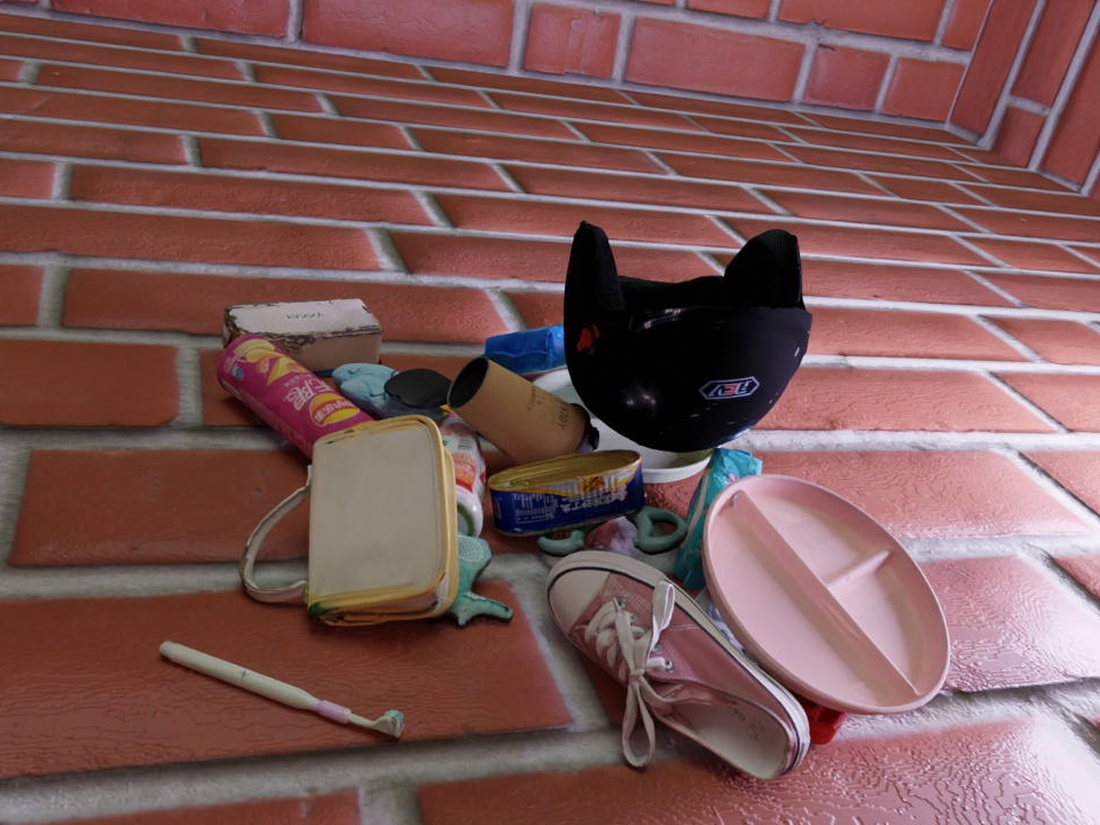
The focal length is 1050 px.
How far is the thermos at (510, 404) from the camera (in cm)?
103.8
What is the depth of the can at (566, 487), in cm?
98.3
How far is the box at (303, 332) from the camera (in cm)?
119.5
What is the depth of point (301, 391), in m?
1.010
